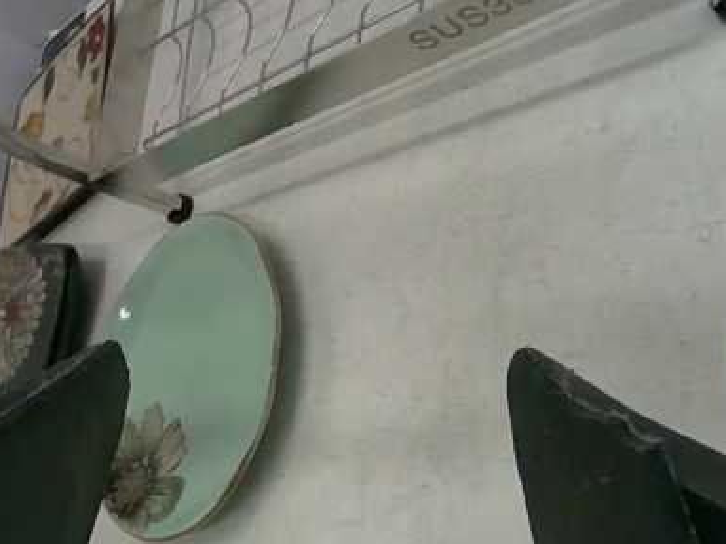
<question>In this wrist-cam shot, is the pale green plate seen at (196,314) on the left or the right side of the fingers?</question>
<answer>left</answer>
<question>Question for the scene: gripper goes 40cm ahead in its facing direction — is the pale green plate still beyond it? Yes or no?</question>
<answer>no</answer>
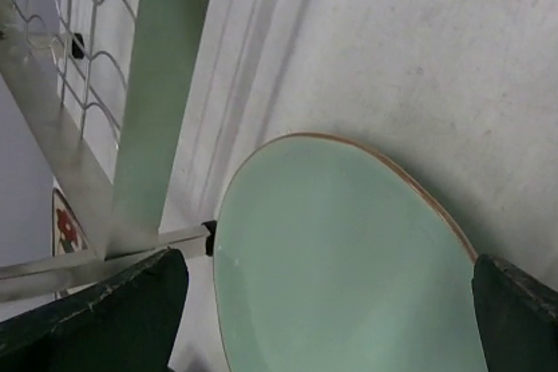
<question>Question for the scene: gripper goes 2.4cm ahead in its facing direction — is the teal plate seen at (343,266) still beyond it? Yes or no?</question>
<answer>yes</answer>
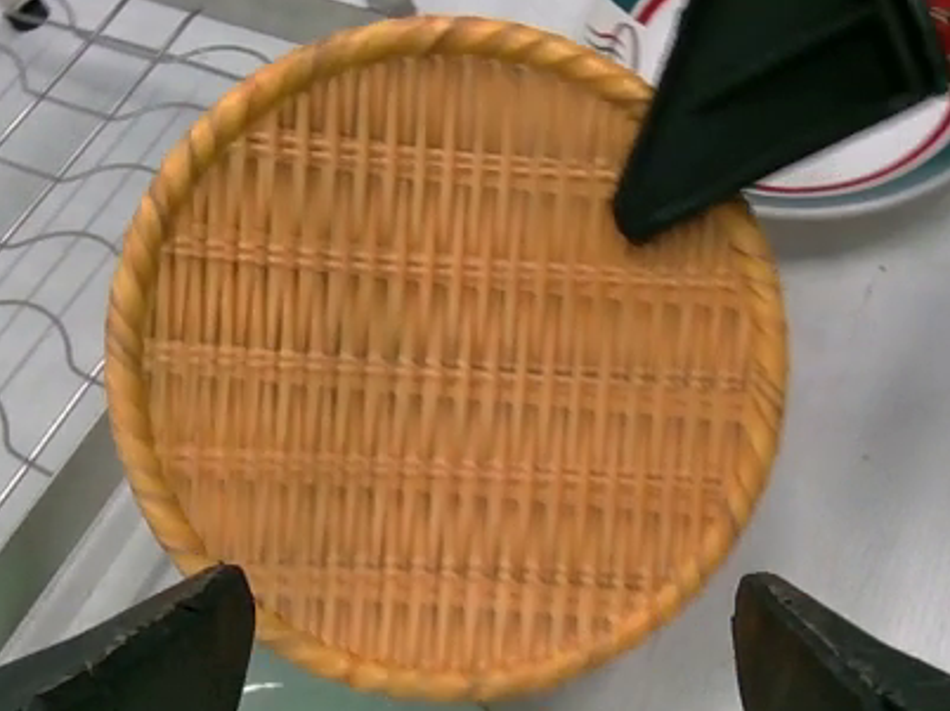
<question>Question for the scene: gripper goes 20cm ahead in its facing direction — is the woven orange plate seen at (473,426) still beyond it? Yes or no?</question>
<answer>no</answer>
